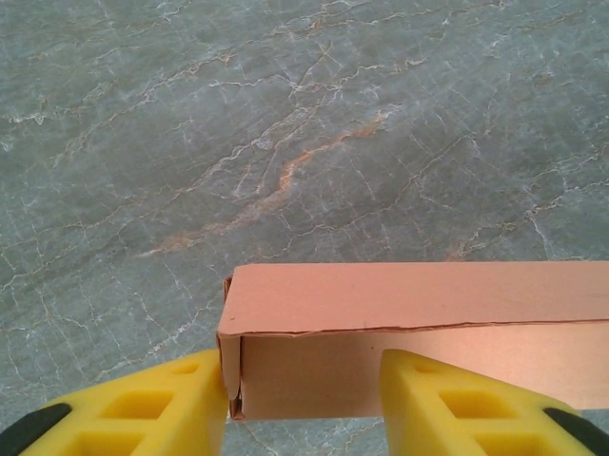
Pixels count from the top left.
The distance from the camera to the paper box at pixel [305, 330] comes out to 8.2 centimeters.
In the wrist camera view, aligning the jaws with the paper box takes a move of 0.0 centimeters right and 1.6 centimeters up.
